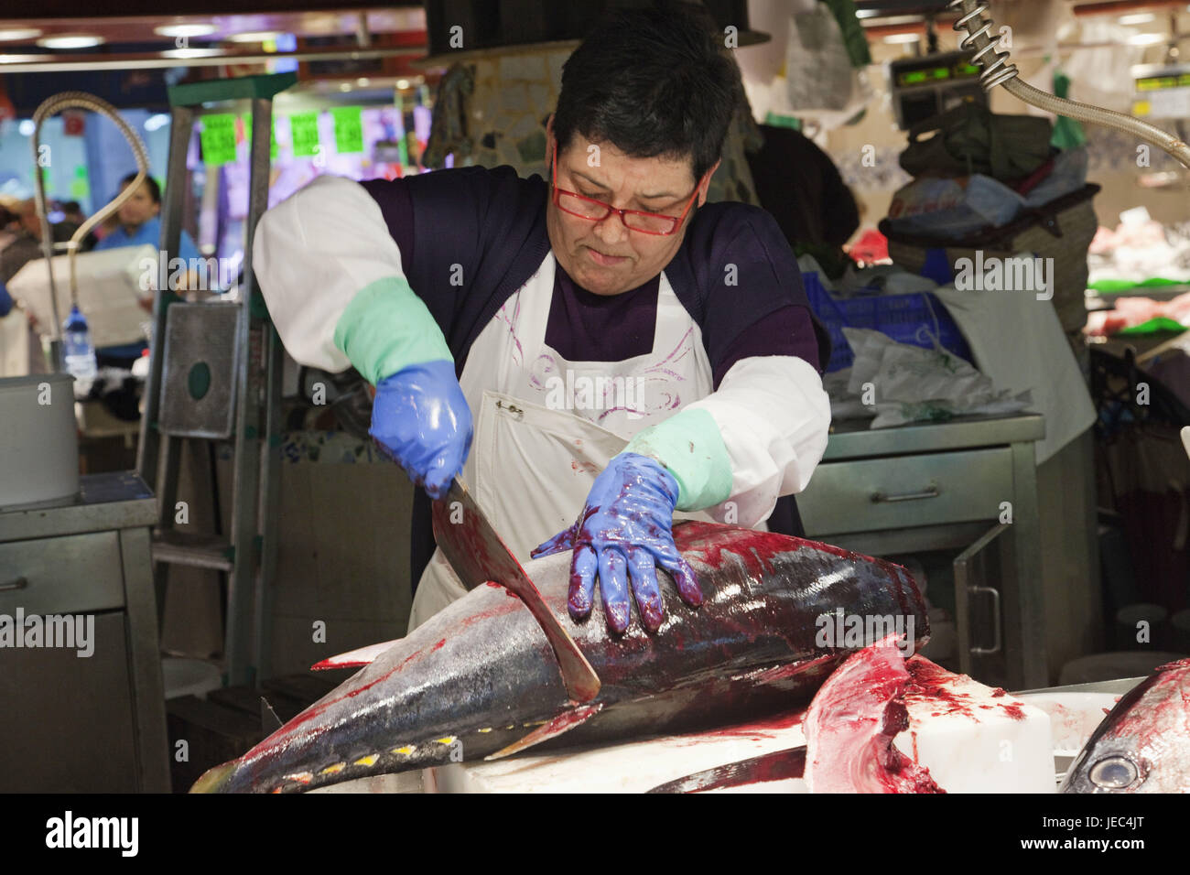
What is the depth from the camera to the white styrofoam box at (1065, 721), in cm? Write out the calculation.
Edge pixels: (1020, 698), (1118, 698)
Actual size across the line of sight ≈ 13.4 cm
Apparent size = 1118 − 1020 = 98 px
Focal length ≈ 1300 px
Distance = focal length × actual size / apparent size = 1300 × 13.4 / 98 = 177.8 cm
